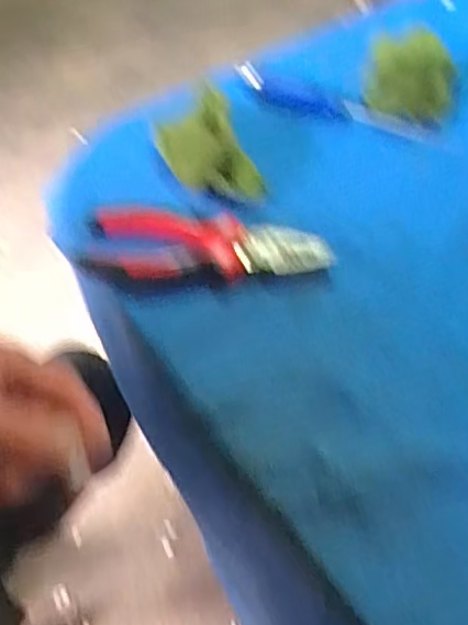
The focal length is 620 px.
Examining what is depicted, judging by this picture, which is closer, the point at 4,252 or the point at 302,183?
the point at 302,183

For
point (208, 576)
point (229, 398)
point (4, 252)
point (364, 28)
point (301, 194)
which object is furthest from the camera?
point (4, 252)

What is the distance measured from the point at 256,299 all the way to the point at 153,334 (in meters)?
0.068

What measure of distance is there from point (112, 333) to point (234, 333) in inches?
3.49

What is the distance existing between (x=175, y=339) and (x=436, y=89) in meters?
0.304

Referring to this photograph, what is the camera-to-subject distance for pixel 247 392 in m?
0.356

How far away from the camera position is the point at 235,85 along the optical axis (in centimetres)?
49.3

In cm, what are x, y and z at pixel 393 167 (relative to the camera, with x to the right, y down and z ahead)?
(12.1, -11.0, 46.7)

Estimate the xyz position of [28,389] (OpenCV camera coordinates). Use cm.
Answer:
(-11.1, 4.1, 33.7)

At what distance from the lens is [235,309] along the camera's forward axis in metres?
0.386

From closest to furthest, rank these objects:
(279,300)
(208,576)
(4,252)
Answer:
(279,300)
(208,576)
(4,252)

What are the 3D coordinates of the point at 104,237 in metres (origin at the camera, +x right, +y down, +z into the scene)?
(-0.085, -0.049, 0.409)

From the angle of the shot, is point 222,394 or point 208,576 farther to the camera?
point 208,576

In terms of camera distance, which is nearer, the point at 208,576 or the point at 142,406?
the point at 142,406

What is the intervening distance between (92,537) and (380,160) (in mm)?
698

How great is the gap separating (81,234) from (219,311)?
0.108 m

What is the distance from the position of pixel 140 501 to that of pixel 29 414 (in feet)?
2.118

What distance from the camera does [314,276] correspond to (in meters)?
0.401

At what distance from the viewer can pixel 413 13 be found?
1.814ft

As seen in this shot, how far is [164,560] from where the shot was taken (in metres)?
0.921

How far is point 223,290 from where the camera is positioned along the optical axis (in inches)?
15.45

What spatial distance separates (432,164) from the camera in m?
0.475

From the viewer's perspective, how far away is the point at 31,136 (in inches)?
53.41
